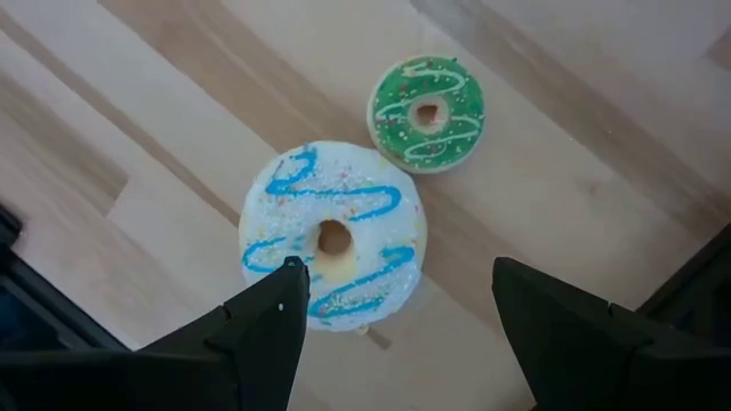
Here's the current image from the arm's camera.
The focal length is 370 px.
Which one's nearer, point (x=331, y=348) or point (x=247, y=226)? point (x=247, y=226)
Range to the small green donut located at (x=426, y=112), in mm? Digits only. 150
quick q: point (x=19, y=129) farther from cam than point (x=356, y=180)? Yes
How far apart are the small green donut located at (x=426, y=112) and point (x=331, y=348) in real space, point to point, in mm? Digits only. 119
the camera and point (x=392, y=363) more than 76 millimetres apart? Yes
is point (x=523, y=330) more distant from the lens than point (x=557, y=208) No
